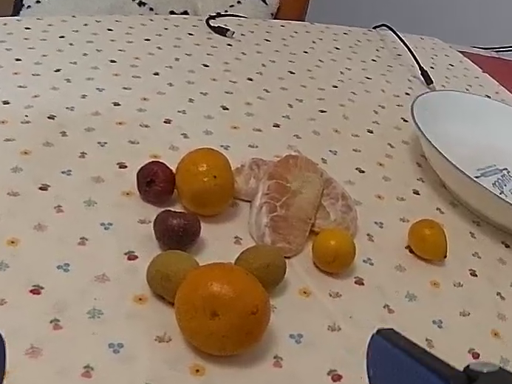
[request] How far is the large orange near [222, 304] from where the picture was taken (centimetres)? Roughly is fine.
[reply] approximately 24 cm
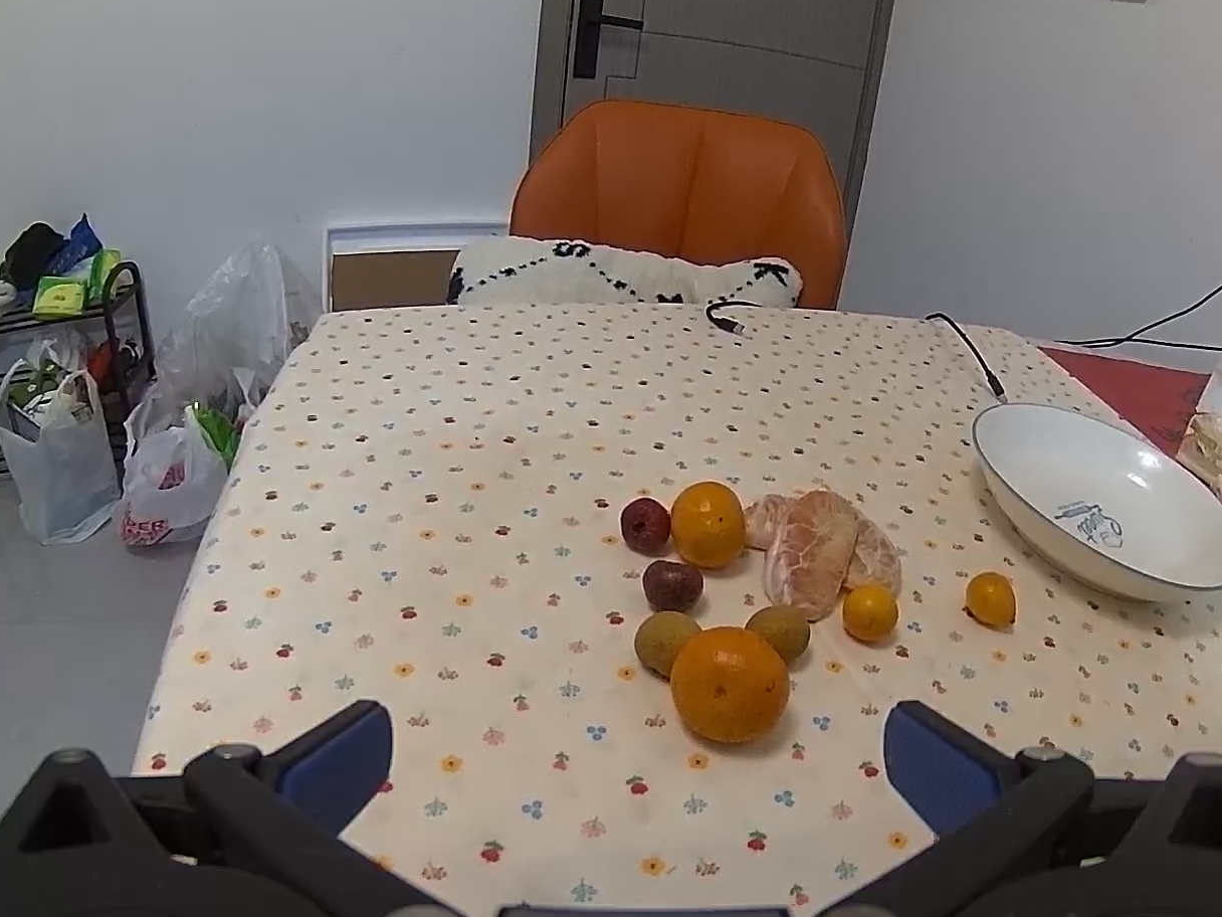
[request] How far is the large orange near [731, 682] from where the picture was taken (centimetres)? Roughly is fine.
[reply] approximately 26 cm
